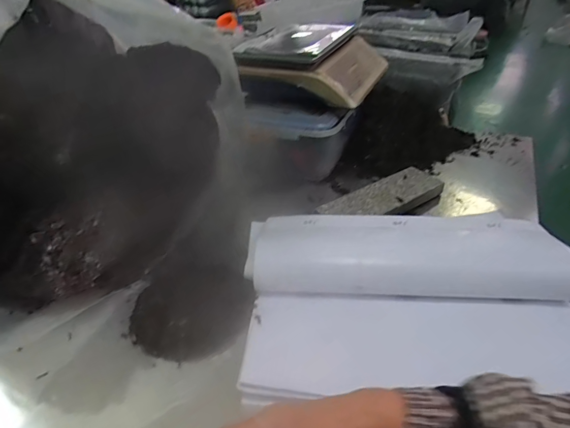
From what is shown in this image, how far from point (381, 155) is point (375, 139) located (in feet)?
0.148

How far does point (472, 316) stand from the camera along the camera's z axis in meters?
0.627

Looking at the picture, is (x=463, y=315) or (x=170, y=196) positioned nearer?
(x=463, y=315)

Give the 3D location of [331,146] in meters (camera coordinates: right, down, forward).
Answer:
(0.108, -0.157, 0.906)

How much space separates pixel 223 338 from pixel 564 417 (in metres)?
0.422

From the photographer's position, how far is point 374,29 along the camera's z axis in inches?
55.49

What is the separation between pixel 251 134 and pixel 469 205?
55.1 cm

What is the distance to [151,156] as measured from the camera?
0.773 metres

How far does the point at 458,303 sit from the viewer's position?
2.065ft

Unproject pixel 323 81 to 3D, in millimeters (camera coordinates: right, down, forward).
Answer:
(85, -290, 850)

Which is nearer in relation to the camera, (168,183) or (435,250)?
(435,250)

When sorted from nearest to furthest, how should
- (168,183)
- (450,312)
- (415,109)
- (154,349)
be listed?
(154,349), (450,312), (168,183), (415,109)

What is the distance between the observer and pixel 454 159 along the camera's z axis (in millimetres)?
1016

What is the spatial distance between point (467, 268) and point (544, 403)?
0.387m

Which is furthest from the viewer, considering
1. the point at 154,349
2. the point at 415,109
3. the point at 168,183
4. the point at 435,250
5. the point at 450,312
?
the point at 415,109

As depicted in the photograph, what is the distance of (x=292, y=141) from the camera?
2.832 ft

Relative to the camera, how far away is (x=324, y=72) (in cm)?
85.5

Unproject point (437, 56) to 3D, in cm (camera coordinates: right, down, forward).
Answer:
(46.6, -48.0, 118.6)

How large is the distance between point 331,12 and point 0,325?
1336 millimetres

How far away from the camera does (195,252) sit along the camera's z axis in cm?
77.3

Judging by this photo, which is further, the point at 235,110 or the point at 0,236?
the point at 235,110

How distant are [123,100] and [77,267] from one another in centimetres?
32.9

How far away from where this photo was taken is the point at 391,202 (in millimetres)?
820
